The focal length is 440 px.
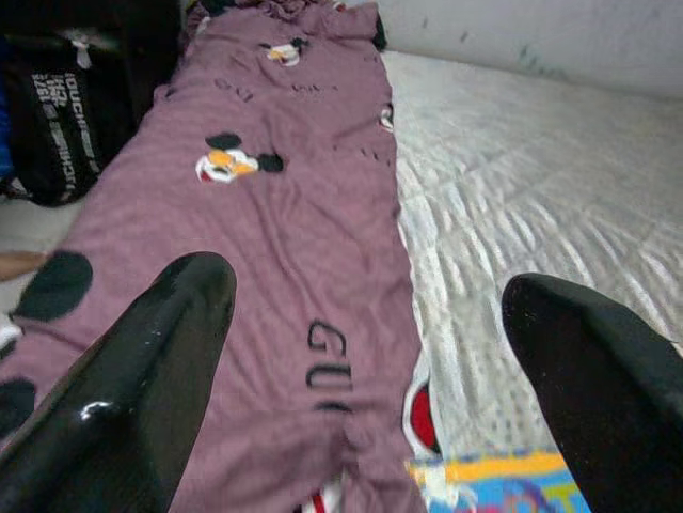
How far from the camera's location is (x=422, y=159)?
0.781m

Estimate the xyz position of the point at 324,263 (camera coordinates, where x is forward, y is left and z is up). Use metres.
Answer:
(0.504, 0.023, -0.011)

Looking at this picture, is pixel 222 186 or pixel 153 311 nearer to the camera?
pixel 153 311

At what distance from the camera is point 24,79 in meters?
0.943

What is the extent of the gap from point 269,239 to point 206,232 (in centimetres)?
7.6

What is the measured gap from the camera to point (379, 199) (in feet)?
2.008

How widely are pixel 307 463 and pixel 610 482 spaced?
249 mm

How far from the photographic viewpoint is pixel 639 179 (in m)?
0.873

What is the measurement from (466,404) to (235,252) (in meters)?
0.300

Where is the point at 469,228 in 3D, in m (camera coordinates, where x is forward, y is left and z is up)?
(0.646, -0.186, 0.039)

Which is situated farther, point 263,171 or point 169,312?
point 263,171

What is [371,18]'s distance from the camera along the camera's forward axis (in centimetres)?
110.7

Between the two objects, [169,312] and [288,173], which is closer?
[169,312]

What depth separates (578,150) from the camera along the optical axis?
0.929 meters

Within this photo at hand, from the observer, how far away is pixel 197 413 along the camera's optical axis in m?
0.082

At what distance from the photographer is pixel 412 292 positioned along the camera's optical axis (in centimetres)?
50.5

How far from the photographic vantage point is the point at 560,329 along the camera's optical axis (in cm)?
8.0

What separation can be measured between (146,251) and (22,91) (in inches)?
30.25

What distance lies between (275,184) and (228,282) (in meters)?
0.530

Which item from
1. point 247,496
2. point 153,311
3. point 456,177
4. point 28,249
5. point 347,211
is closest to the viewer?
point 153,311

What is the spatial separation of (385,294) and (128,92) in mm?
875

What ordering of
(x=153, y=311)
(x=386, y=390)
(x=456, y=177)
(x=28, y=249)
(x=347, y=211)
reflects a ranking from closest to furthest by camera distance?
(x=153, y=311)
(x=386, y=390)
(x=347, y=211)
(x=456, y=177)
(x=28, y=249)

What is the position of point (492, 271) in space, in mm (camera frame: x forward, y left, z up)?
(579, -198, -24)
